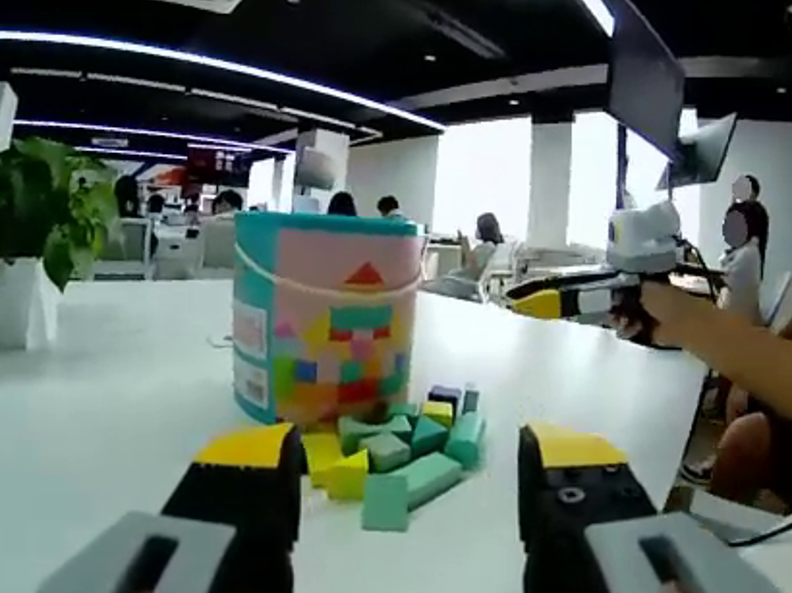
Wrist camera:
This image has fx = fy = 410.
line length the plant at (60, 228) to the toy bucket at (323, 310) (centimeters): 37.7
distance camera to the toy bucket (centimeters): 33.9
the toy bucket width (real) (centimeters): 17.0
